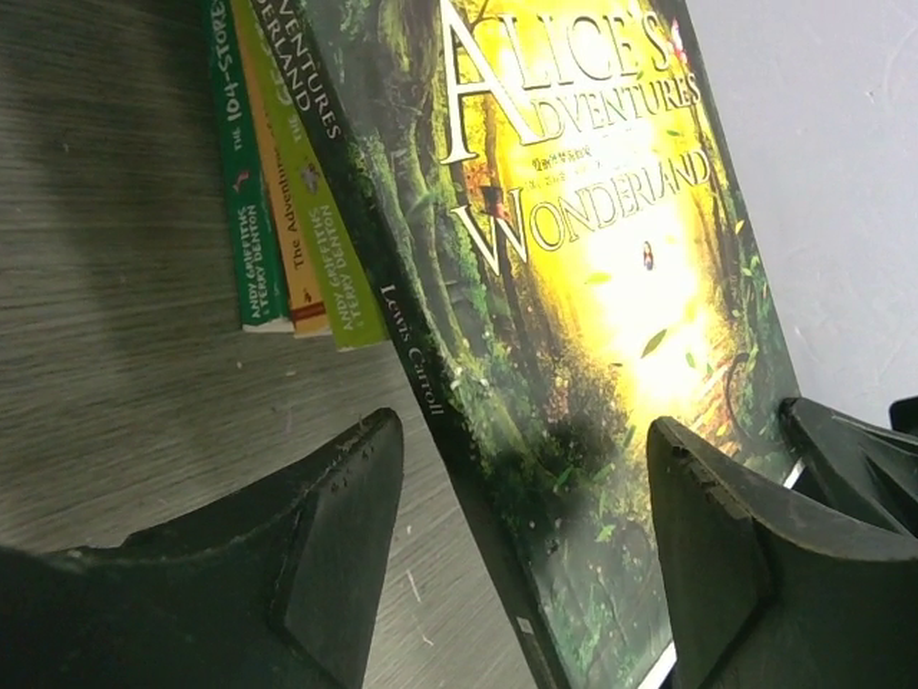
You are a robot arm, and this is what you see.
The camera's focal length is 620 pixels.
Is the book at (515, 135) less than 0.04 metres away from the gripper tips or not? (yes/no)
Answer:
no
